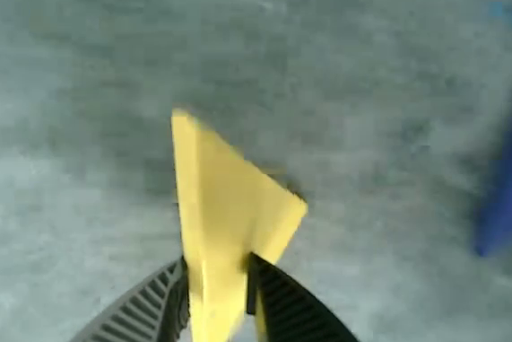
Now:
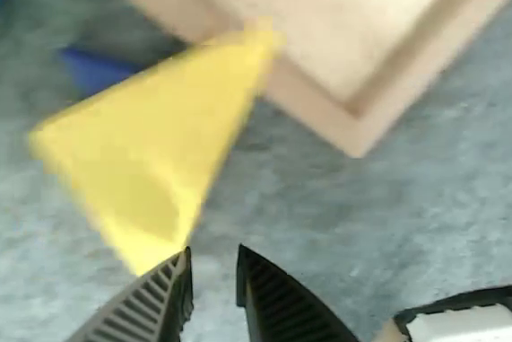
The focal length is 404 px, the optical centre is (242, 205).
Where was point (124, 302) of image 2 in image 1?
on the gripper
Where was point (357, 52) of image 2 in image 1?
out of view
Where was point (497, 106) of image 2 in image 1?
out of view
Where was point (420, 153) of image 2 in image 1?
out of view
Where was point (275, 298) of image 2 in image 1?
on the gripper
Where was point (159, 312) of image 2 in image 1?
on the gripper
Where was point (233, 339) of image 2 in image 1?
out of view
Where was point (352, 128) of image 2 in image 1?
out of view
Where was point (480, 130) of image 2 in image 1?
out of view
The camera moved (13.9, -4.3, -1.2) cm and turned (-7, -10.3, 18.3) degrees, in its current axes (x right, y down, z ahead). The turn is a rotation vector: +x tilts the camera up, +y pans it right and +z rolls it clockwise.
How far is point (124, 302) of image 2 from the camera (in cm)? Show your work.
Same point in image 1: it moves with the camera, so can't triangulate
Depth ≈ 9.9 cm
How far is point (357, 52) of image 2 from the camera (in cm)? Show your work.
Same point in image 1: out of view, so can't triangulate
Depth ≈ 11.6 cm
